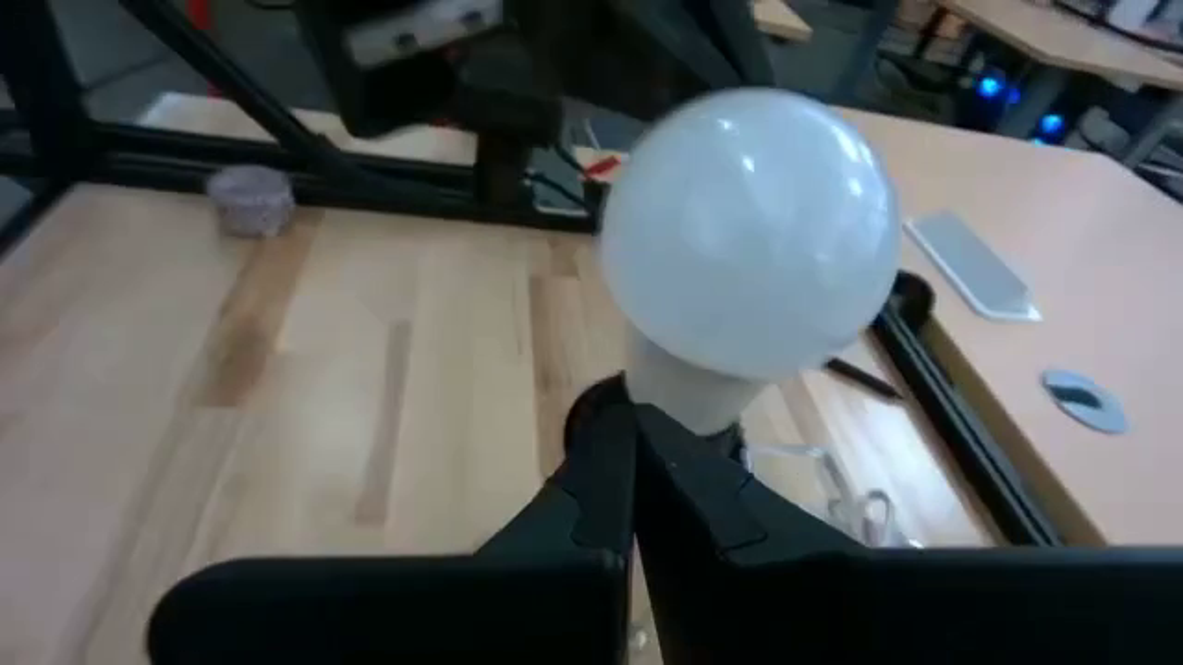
the white lightbulb depth (from camera) - 4.0 inches
the white lightbulb width across - 2.1 inches
